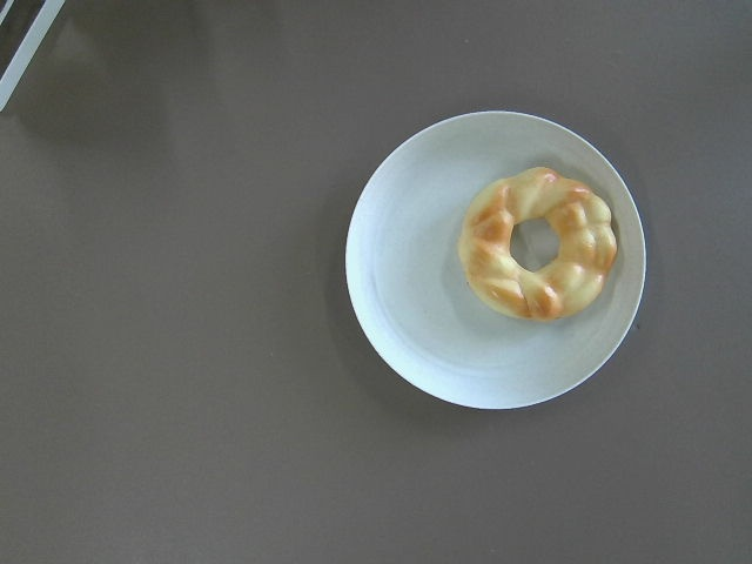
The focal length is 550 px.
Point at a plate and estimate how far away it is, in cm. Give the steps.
Position in the image: (468, 355)
Endpoints: (346, 260), (645, 260)
Span in pixels = 645 - 346 = 299 px
Actual span ~ 20.4 cm
Depth = focal length * actual span / span in pixels = 550 * 20.4 / 299 = 37.5 cm
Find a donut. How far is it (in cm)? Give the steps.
Position in the image: (552, 293)
Endpoints: (466, 216), (607, 275)
Span in pixels = sqrt((607 - 466)**2 + (275 - 216)**2) = 153 px
Actual span ~ 10.3 cm
Depth = focal length * actual span / span in pixels = 550 * 10.3 / 153 = 37.0 cm
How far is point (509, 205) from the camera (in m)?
0.365
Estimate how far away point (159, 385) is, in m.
0.395
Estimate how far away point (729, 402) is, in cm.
37.9
